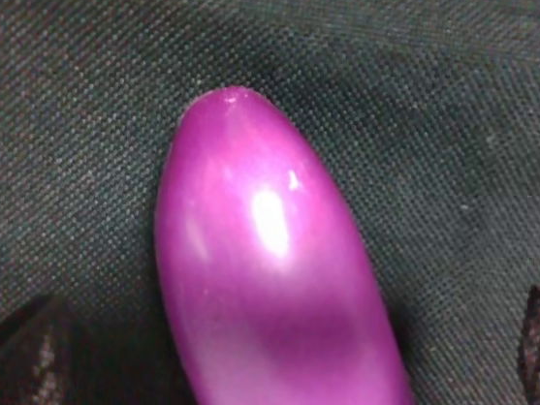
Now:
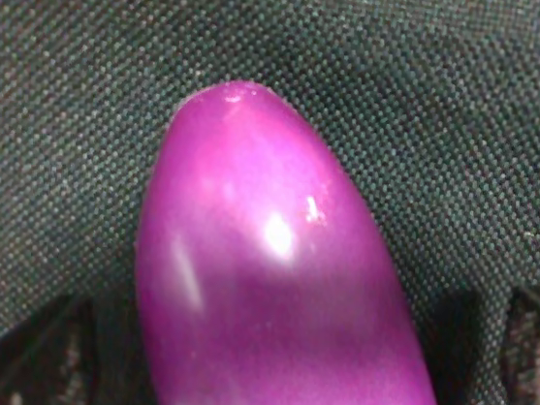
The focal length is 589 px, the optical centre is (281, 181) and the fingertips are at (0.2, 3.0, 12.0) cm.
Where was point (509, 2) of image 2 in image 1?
[440, 24]
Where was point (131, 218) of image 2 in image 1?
[144, 201]
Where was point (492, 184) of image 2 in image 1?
[434, 167]
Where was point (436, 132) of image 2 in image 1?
[388, 126]
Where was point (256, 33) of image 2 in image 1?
[245, 50]
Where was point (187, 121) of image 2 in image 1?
[195, 117]
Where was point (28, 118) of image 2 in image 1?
[60, 120]
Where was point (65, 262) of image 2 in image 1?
[89, 239]
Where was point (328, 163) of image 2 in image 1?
[304, 148]
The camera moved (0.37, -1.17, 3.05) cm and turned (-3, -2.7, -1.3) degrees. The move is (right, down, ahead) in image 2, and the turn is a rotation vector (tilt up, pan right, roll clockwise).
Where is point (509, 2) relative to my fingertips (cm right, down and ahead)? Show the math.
Match in image 1: (440, 24)
Lens distortion: small
Corrected for the turn = (440, 24) rotated by (3, 2.7, 1.3) degrees = (477, -8)
Parallax in x = 477 - 509 = -32 px
Pixels from centre = 477 - 281 = 196 px
Depth = (focal length * move right - pixels from centre * move ahead) / parallax = (589 * 0.37 - 196 * 3.05) / (-32) = (217.93 - 597.8) / (-32) = -379.87 / (-32) = 11.9 cm
Right of the camera = (x - centre x) * depth / focal length = (509 - 281) * 11.9 / 589 = 4.6 cm
Down from the camera = (y - centre y) * depth / focal length = (2 - 181) * 11.9 / 589 = -3.6 cm
Offset = (right, down, depth) - fingertips = (4.6, -3.6, 11.9) - (0.2, 3.0, 12.0) = (4.4, -6.6, -0.1) cm
Would closing now pinch that exact spot? no
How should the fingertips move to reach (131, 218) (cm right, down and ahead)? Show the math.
Match in image 1: (144, 201)
Lens distortion: small
Corrected for the turn = (144, 201) rotated by (3, 2.7, 1.3) degrees = (173, 167)
Parallax in y = 167 - 218 = -51 px
Pixels from centre = 167 - 181 = -14 px
Depth = (focal length * move down - pixels from centre * move ahead) / parallax = (589 * (-1.17) - (-14) * 3.05) / (-51) = (-689.13 - (-42.7)) / (-51) = -646.43 / (-51) = 12.7 cm
Right of the camera = (x - centre x) * depth / focal length = (131 - 281) * 12.7 / 589 = -3.2 cm
Down from the camera = (y - centre y) * depth / focal length = (218 - 181) * 12.7 / 589 = 0.8 cm
Offset = (right, down, depth) - fingertips = (-3.2, 0.8, 12.7) - (0.2, 3.0, 12.0) = (-3.4, -2.2, 0.7) cm
Would closing now pinch that exact spot? no
